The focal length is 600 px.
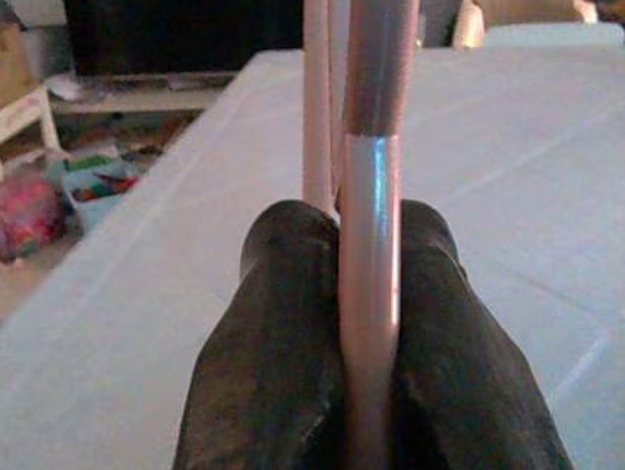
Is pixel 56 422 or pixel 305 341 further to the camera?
pixel 56 422

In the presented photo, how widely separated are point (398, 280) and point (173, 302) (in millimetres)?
215

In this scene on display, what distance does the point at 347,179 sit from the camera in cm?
6.6

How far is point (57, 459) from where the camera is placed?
19.2 centimetres

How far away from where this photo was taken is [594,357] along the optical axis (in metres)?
0.225

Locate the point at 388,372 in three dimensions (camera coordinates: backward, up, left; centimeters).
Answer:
(-6.4, -1.4, -0.8)

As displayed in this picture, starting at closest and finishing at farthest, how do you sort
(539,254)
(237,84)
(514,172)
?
(539,254), (514,172), (237,84)

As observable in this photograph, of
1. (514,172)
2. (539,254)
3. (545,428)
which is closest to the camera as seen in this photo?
(545,428)

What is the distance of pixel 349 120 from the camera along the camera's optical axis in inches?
2.59

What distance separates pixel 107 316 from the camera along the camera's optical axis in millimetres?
259

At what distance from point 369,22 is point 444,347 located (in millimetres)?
35

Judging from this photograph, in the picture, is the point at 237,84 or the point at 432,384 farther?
the point at 237,84

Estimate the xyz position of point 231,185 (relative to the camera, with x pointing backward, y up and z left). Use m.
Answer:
(-0.388, 0.033, 0.053)

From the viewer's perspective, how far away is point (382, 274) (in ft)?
0.212

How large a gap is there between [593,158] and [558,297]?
0.591 ft

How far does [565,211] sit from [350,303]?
0.977ft

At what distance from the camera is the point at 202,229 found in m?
0.334

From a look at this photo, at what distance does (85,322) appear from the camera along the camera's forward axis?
255 mm

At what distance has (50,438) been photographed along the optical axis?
19.9 centimetres

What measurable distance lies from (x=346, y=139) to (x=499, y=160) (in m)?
0.358

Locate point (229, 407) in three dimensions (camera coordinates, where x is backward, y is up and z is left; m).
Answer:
(-0.059, -0.017, 0.008)
